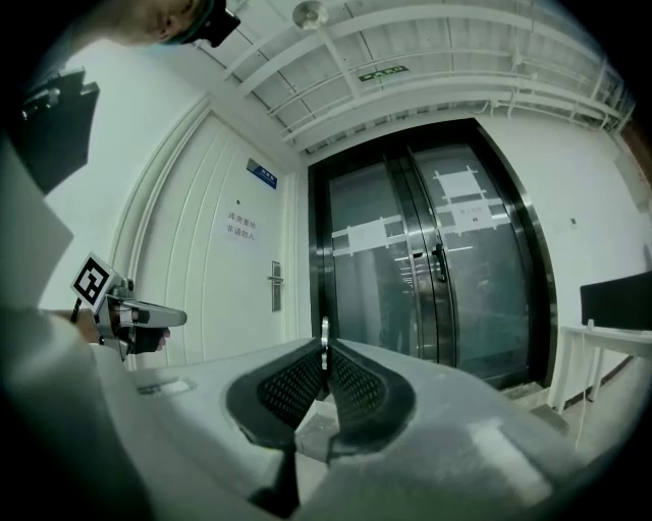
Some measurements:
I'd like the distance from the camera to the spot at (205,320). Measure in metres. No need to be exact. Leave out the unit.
0.54

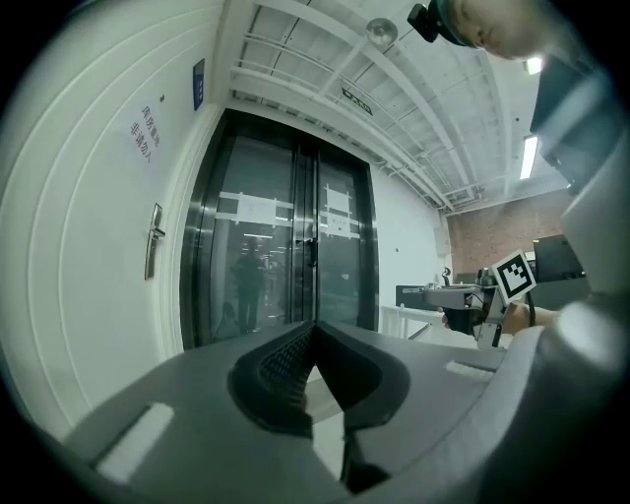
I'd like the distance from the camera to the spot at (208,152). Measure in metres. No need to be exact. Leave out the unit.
0.88

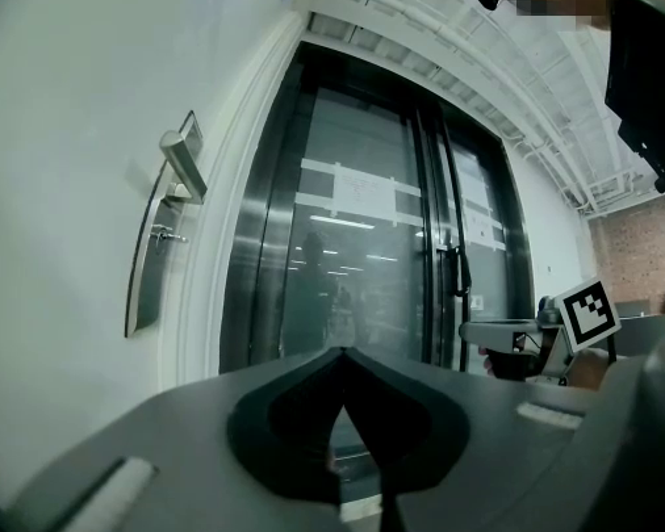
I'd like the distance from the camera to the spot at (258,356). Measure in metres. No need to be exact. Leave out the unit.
0.66

